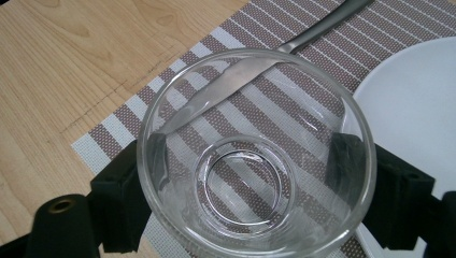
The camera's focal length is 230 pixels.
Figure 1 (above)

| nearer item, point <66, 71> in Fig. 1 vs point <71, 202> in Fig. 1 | point <71, 202> in Fig. 1 |
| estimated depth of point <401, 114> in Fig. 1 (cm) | 16 |
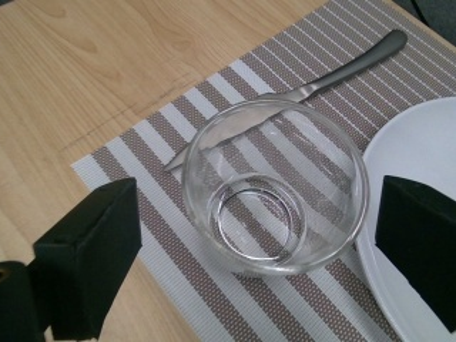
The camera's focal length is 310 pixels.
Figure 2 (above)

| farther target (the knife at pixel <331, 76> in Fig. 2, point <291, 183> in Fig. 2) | knife at pixel <331, 76> in Fig. 2 |
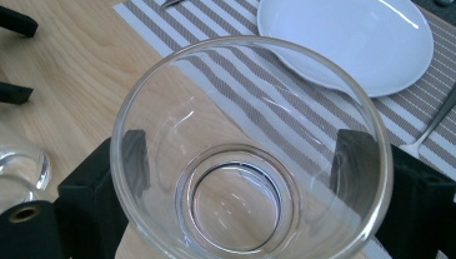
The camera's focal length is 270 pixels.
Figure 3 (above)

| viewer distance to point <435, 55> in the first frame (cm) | 16 |
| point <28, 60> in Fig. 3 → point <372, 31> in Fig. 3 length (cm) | 41 |
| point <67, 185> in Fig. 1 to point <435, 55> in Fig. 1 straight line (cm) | 27 |
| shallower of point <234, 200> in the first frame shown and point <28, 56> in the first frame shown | point <234, 200> in the first frame shown |
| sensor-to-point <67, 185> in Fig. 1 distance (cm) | 16 |
